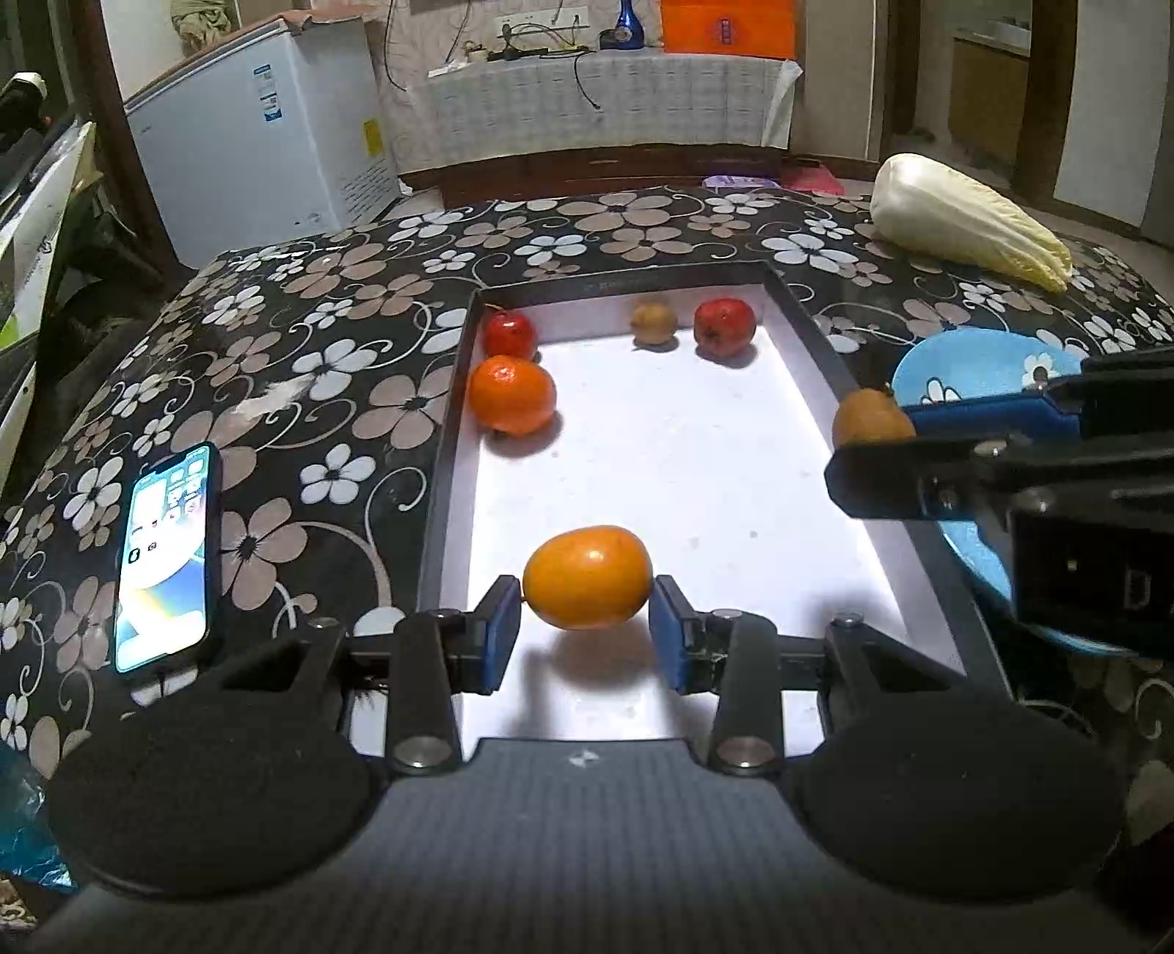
Operator: Does the red apple @ [723, 323] measure wider than 0.05 m across?
Robot: no
Operator: From where this photo was taken, how far away is the red apple @ [723, 323]?
Robot: 0.28 m
